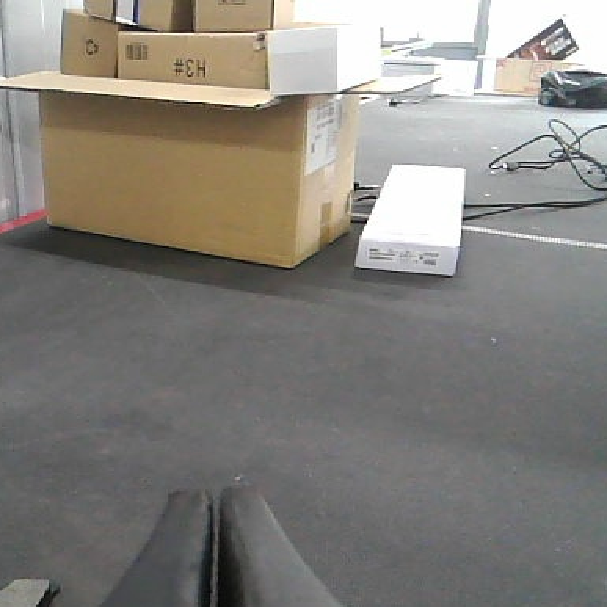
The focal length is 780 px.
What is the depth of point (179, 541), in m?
0.098
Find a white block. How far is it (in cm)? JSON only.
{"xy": [411, 234], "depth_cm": 114.9}
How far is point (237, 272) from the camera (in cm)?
113.4
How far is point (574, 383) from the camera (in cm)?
81.3
